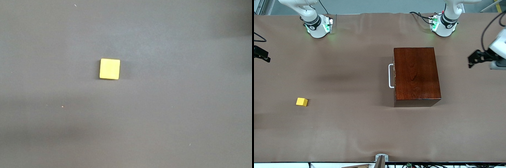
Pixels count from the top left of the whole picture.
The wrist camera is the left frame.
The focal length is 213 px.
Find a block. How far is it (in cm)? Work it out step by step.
Position in the image: (109, 69)
Endpoints: (109, 79), (110, 58)
Apparent size = sqrt((110 - 109)**2 + (79 - 58)**2) = 21 px
Physical size ~ 5.3 cm
Distance = focal length * physical size / apparent size = 213 * 5.3 / 21 = 53.8 cm
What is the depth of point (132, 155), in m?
0.635
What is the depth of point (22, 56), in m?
0.581
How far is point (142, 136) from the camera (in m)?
0.624
